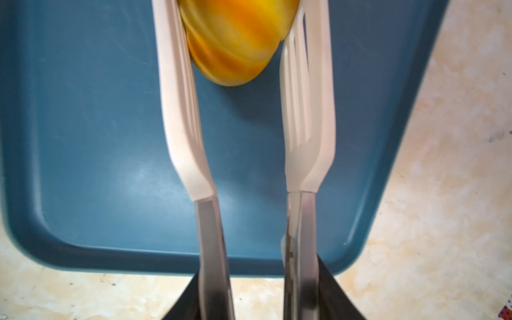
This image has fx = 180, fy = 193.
**Question:** Where does the blue tray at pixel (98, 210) sit, left or right, with respect to the gripper? Return JSON.
**Answer:** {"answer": "left"}

**Question:** Ignoring left-right and up-down, how far ahead of the fingers along the gripper's axis is the blue tray (cm)? No need to be exact. Return JSON.
**Answer:** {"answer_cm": 4}

